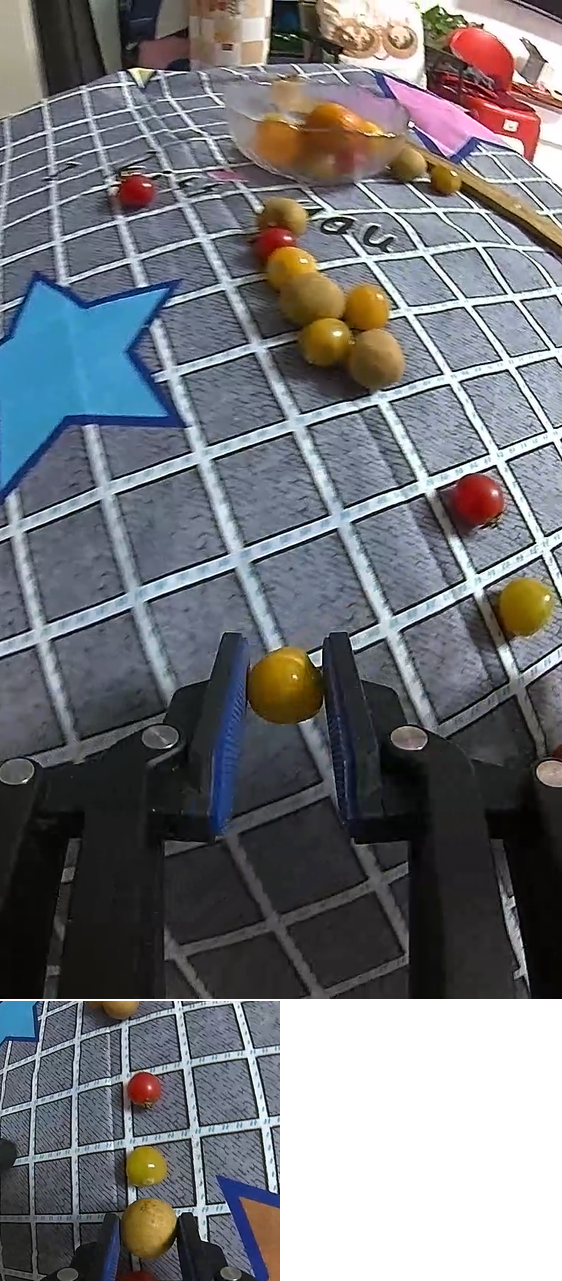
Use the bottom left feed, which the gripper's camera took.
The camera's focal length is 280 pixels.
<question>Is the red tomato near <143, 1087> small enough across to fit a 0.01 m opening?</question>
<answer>No.</answer>
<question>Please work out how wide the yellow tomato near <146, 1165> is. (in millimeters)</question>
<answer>22 mm.</answer>
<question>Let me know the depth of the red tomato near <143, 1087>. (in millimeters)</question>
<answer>151 mm.</answer>
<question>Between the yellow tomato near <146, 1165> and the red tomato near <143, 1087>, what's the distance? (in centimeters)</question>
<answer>4.4 cm.</answer>
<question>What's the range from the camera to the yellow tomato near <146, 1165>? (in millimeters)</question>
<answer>142 mm.</answer>
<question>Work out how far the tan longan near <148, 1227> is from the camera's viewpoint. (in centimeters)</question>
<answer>11.0 cm.</answer>
